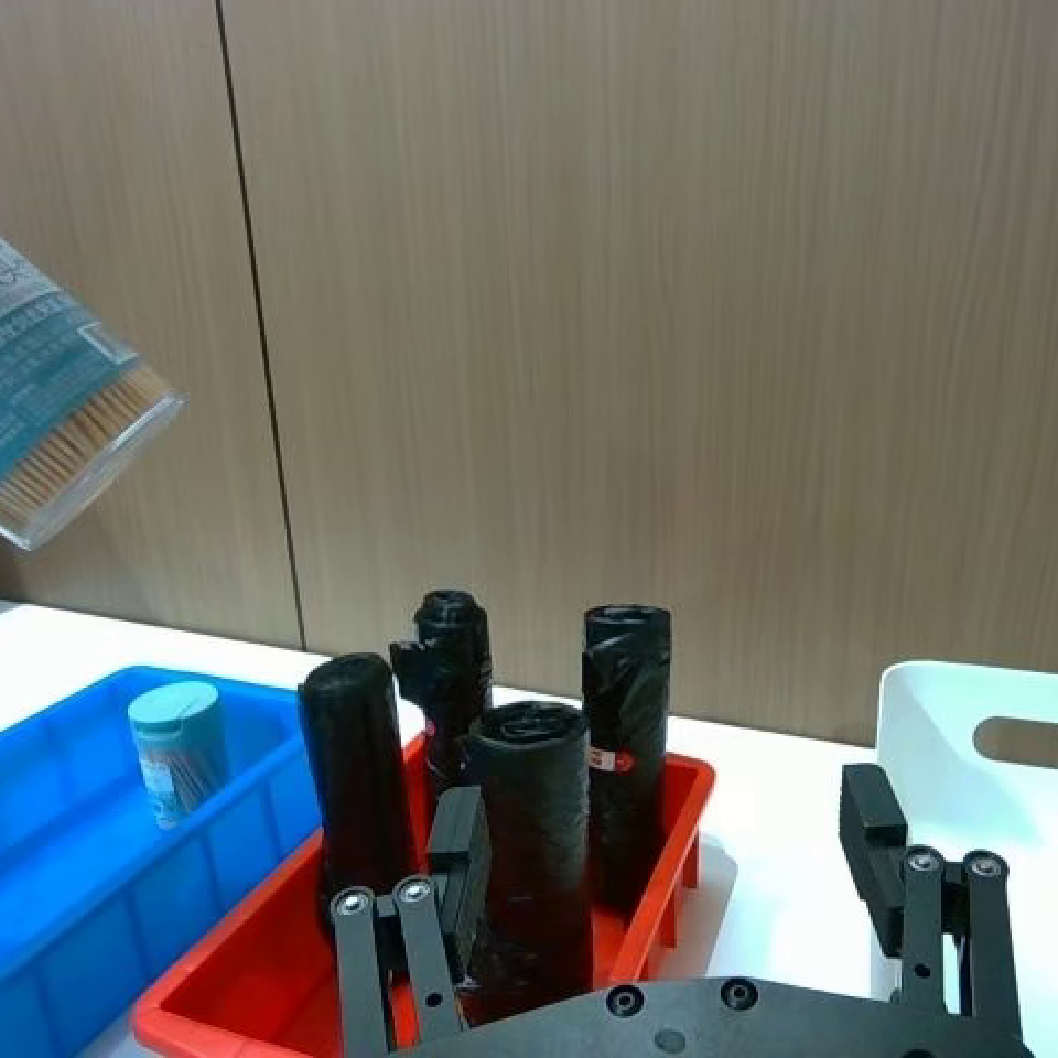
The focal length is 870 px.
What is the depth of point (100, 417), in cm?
17.1
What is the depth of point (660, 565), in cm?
63.1
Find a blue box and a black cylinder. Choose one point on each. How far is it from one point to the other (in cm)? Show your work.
Blue box: at (47, 953), depth ≈ 35.0 cm
Black cylinder: at (627, 638), depth ≈ 42.6 cm
Gap across the image ≈ 26.3 cm
Depth gap = 42.6 - 35.0 = 7.6 cm
Straight-line distance = √(gap across the image² + depth gap²) = √(26.3² + 7.6²) = 27.4 cm
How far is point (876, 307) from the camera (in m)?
0.54
